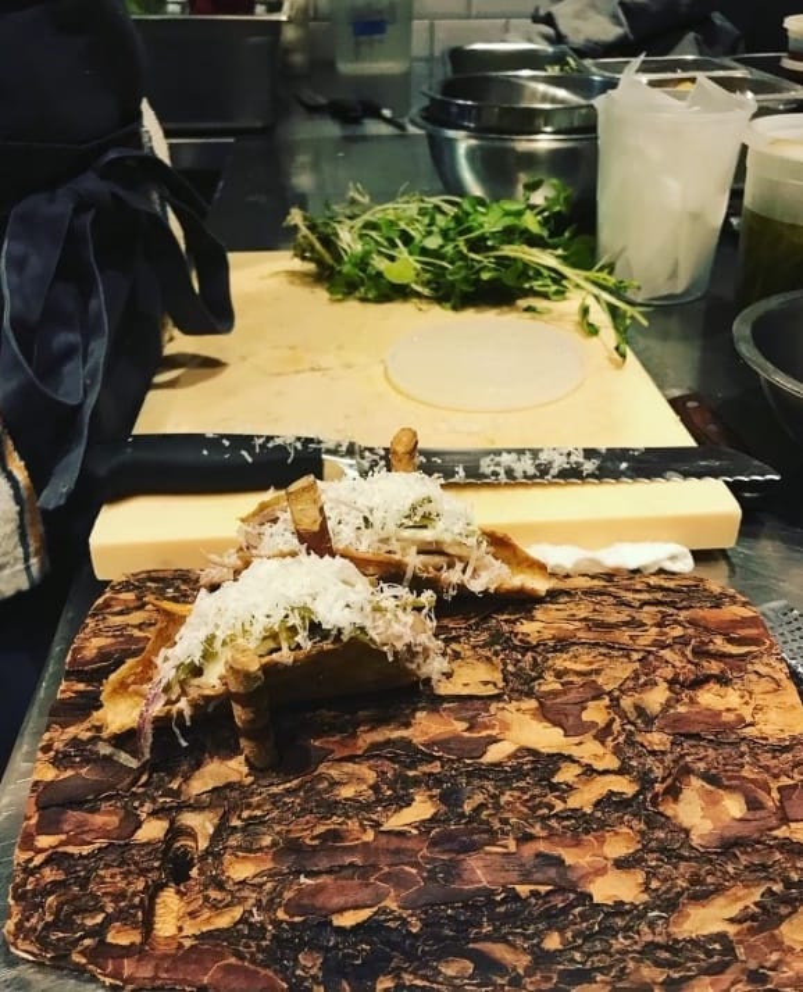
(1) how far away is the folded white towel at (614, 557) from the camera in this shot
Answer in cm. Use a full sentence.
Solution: The folded white towel at (614, 557) sits 79.8 centimeters from the camera.
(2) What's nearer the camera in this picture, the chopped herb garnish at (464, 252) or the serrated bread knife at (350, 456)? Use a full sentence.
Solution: In the comparison between the chopped herb garnish at (464, 252) and the serrated bread knife at (350, 456), the closer to the camera is the serrated bread knife.
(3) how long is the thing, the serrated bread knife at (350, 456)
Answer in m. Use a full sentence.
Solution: Lengthwise, the serrated bread knife at (350, 456) comes in at around 0.371 meters.
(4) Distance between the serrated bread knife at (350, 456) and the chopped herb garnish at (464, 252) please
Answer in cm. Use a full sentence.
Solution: Measured point to point, the serrated bread knife at (350, 456) and the chopped herb garnish at (464, 252) are 27.5 centimeters apart.
